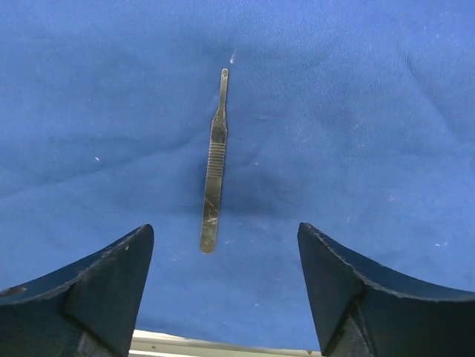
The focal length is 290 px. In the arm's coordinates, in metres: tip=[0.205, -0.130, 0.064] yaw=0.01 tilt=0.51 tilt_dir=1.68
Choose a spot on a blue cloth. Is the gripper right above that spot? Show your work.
Blue cloth: at (352, 93)
Going straight down, the gripper lands at: (232, 195)
Error right in the image ≈ 0.069 m
Error up in the image ≈ 0.066 m
Image right, in the arm's axes = (cos(yaw), sin(yaw)) = (cos(0.01), sin(0.01)) = (1.000, 0.010)
Image up, in the arm's axes = (-sin(yaw), cos(yaw)) = (-0.010, 1.000)
Move = error right × image right + error up × image up = 0.069 × (1.000, 0.010) + 0.066 × (-0.010, 1.000) = (0.068, 0.067) m
New position = tip + move = (0.205, -0.130) + (0.068, 0.067) = (0.273, -0.063) m
Distance to move = √(0.068² + 0.067²) = 0.095 m
Lined up (within 0.02 m)? 0.095 ≥ 0.02, so no
